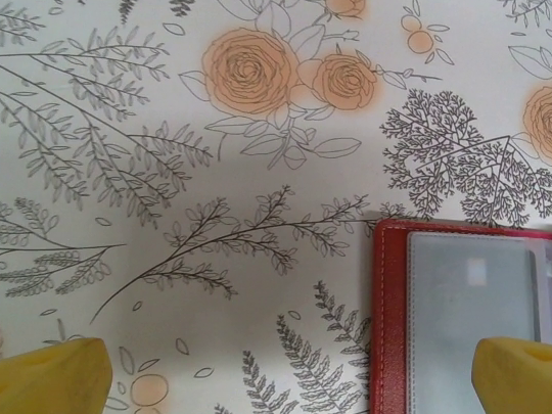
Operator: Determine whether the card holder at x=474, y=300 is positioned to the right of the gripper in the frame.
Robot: yes
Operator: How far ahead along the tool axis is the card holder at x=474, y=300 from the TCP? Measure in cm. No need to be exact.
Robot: 6 cm
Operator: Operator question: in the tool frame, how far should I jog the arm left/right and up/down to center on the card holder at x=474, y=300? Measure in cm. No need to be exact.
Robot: right by 7 cm; down by 3 cm
